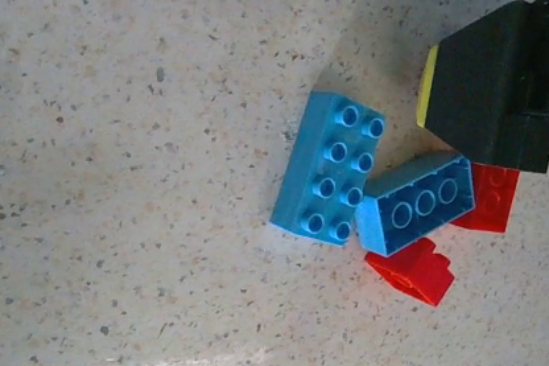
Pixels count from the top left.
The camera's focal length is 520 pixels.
Could you tell me the width of the blue lego @ (330, 164)? Round it.

4 centimetres

Work out how far the blue lego @ (330, 164) is from the camera's viewpoint. Round it.

22 centimetres

